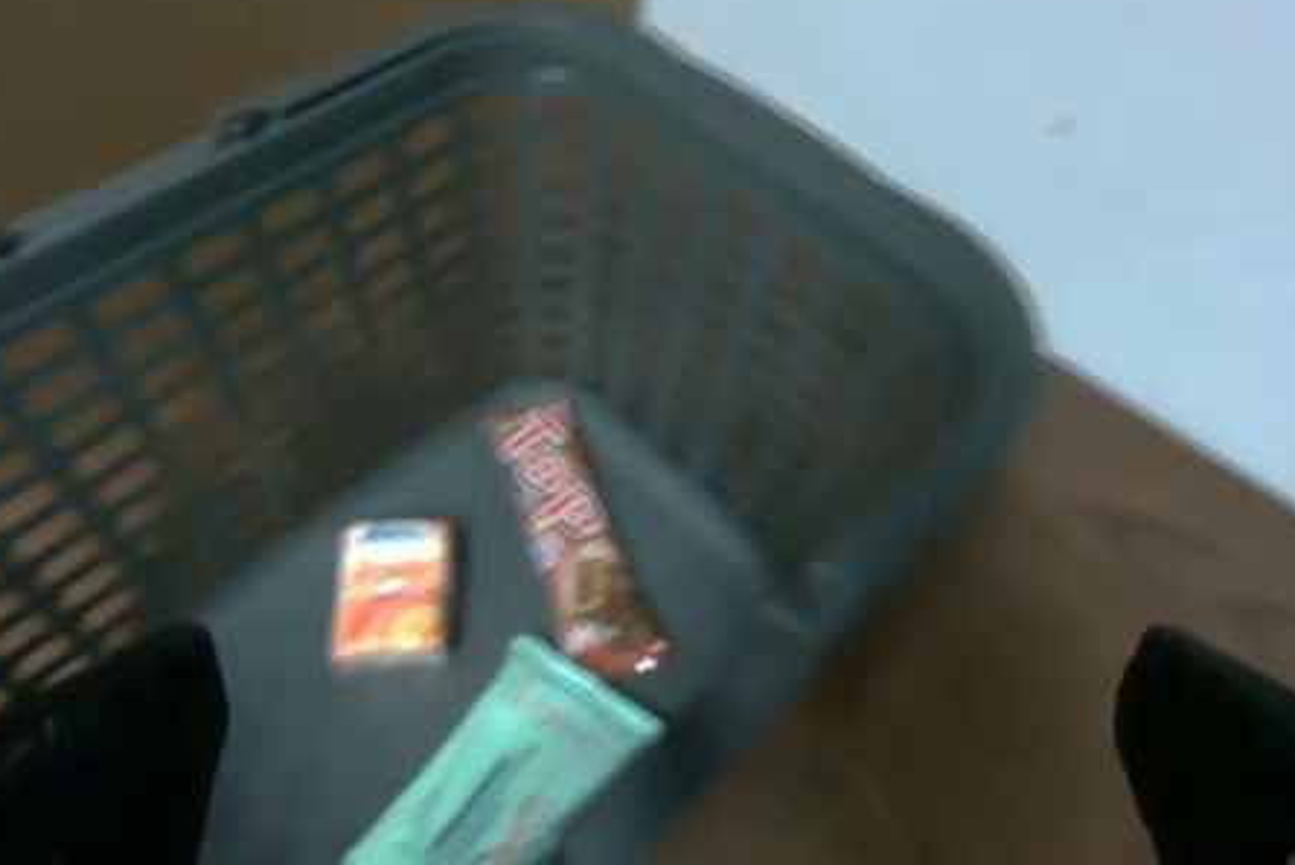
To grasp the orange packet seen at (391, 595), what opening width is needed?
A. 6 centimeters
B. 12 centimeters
A
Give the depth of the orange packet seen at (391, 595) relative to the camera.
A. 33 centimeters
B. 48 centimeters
B
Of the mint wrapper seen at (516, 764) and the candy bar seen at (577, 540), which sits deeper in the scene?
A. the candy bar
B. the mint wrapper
A
